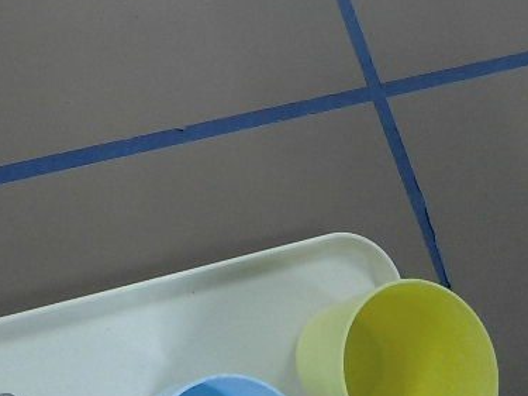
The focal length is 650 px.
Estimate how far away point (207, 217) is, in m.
0.375
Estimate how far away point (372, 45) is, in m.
0.434
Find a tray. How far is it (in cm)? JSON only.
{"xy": [73, 368], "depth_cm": 33.5}
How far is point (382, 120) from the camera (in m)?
0.419
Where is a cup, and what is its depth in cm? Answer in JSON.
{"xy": [396, 360], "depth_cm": 35.5}
